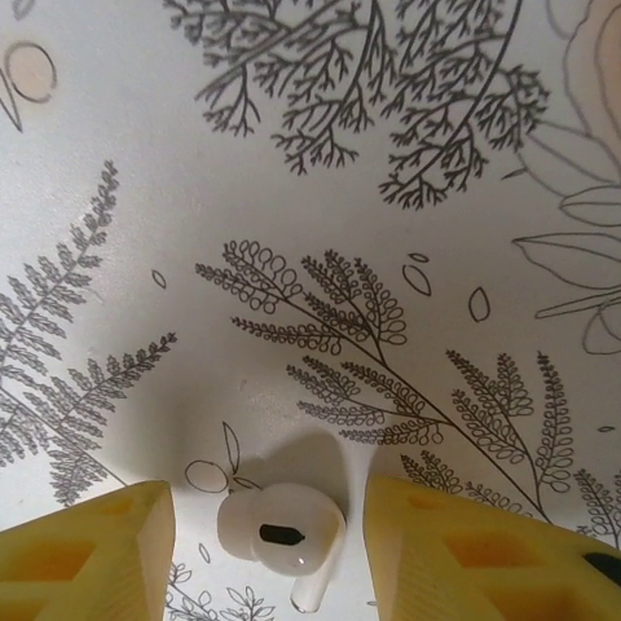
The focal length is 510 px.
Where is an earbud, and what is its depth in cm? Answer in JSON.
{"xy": [286, 527], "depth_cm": 8.4}
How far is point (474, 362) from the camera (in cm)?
8.0
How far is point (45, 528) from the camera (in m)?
0.073
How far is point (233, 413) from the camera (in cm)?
9.0
